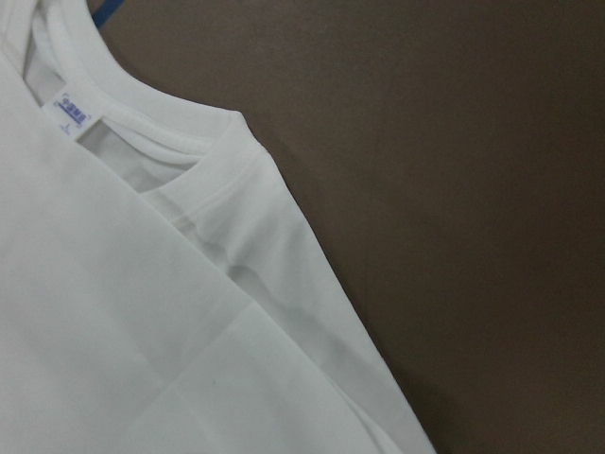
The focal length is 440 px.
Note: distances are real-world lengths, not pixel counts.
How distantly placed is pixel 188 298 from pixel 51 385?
0.318 feet

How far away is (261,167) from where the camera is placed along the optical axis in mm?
225

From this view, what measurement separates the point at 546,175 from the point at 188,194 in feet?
0.58

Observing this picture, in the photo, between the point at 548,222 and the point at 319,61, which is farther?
the point at 319,61

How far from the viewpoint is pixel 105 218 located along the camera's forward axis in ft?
0.80

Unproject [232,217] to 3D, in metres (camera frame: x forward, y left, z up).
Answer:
(0.226, 0.037, 0.004)

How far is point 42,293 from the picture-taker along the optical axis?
24.8 centimetres

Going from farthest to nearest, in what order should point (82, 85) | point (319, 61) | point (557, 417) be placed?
1. point (82, 85)
2. point (319, 61)
3. point (557, 417)

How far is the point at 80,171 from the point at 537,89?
24.2 cm

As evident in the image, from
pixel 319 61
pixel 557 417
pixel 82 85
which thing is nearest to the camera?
pixel 557 417

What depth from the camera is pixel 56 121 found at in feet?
0.83

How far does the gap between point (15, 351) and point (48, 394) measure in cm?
3.2

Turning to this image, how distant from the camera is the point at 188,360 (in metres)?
0.23

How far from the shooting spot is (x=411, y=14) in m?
0.22

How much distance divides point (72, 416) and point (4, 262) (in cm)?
9.7

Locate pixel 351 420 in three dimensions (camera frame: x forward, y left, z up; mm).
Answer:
(207, -22, -92)

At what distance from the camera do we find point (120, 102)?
0.800 feet

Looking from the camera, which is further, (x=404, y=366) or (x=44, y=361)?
(x=44, y=361)

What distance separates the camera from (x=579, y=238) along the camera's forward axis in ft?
0.64

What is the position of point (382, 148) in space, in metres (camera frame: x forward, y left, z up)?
(0.217, -0.039, 0.039)

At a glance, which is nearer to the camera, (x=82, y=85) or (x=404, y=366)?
(x=404, y=366)

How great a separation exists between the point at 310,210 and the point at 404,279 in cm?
5.7

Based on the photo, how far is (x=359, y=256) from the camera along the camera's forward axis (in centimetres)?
21.4
